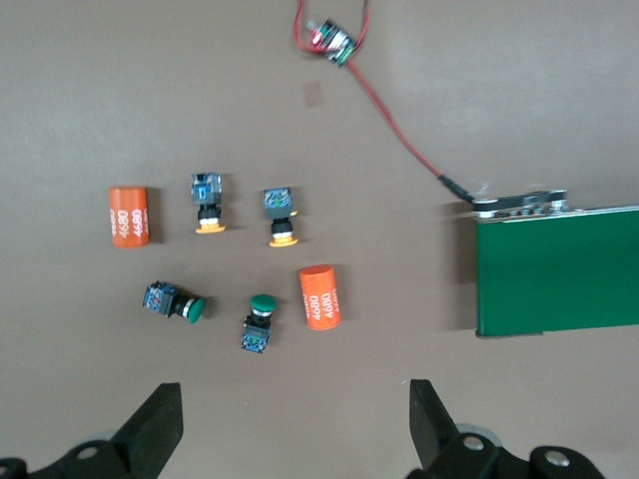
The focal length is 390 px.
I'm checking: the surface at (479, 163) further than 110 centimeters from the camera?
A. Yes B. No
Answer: B
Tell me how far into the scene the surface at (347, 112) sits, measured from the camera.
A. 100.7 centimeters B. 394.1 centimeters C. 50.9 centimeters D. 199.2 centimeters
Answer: C
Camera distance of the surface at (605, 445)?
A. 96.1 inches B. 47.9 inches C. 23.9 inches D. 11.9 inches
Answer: C
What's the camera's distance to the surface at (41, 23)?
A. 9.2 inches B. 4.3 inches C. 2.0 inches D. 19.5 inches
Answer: D
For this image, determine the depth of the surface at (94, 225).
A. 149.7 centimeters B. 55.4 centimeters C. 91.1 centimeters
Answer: B
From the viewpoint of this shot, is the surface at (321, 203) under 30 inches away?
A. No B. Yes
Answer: B
